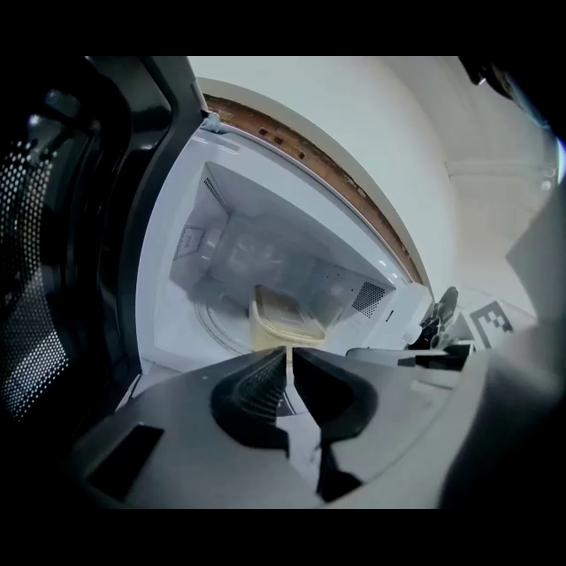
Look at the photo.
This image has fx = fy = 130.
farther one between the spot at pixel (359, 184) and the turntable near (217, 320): the spot at pixel (359, 184)
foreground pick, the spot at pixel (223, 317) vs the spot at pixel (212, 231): the spot at pixel (223, 317)
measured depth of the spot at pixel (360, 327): 215 mm
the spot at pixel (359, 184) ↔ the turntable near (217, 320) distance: 793 mm
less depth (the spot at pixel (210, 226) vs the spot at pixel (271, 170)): the spot at pixel (271, 170)
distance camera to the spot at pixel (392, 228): 718 mm
